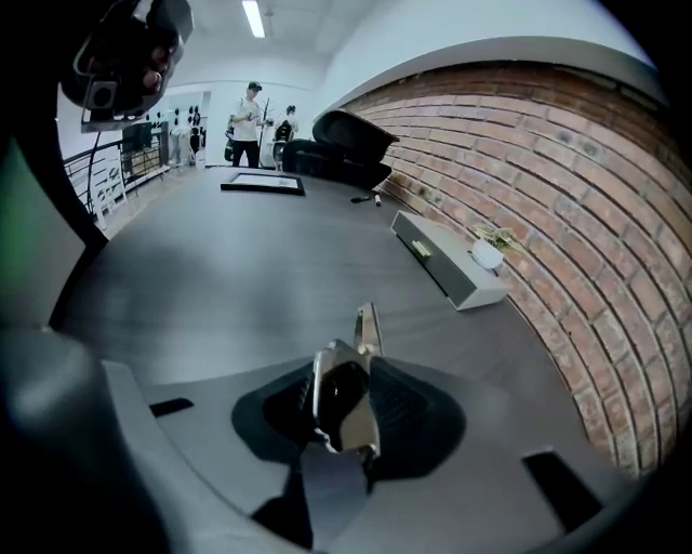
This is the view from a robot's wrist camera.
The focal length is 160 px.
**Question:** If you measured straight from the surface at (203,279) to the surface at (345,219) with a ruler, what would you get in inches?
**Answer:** 11

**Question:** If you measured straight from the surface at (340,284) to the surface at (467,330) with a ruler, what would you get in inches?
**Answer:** 7

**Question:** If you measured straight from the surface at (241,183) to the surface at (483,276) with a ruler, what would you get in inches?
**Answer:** 21

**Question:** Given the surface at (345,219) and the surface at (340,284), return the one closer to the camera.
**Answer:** surface at (340,284)

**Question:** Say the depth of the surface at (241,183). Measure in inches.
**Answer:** 12

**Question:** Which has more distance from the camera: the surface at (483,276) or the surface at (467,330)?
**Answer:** surface at (483,276)

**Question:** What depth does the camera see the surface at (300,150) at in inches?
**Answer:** 19

